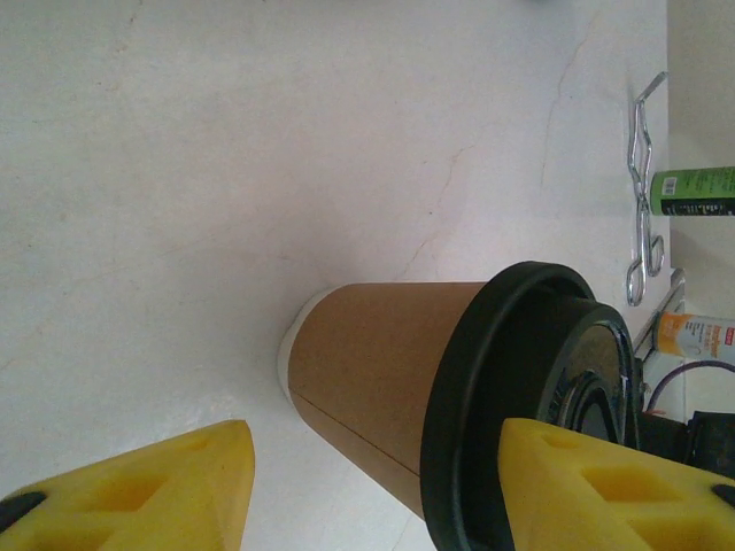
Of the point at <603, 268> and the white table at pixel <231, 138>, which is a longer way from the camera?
The point at <603, 268>.

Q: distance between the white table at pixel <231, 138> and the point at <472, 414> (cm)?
12 cm.

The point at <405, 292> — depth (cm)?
15 cm.

